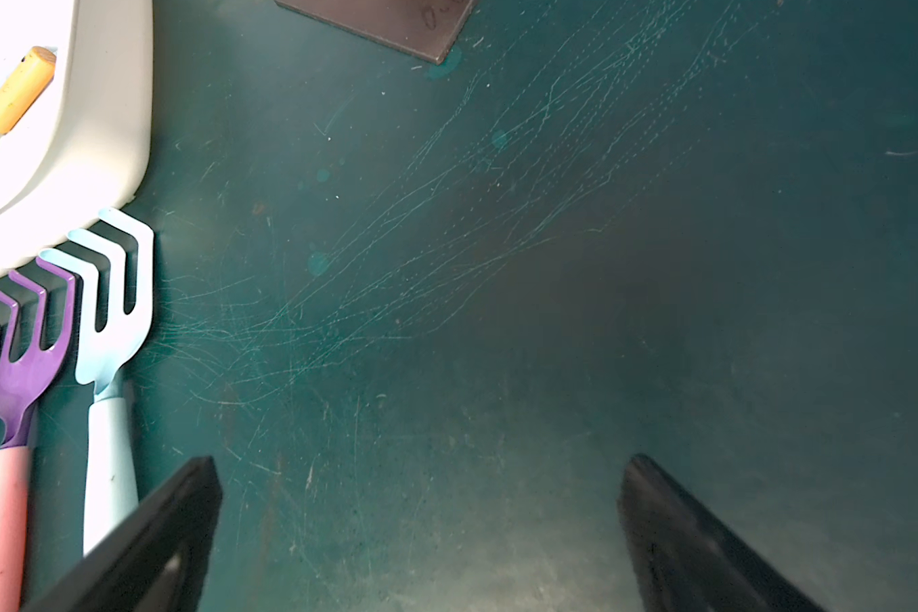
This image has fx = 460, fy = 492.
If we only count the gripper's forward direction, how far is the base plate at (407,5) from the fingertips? 22.5 centimeters
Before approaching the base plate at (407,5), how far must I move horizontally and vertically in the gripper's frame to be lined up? left: 0.3 centimeters, up: 8.2 centimeters
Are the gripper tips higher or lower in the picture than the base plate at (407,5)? lower
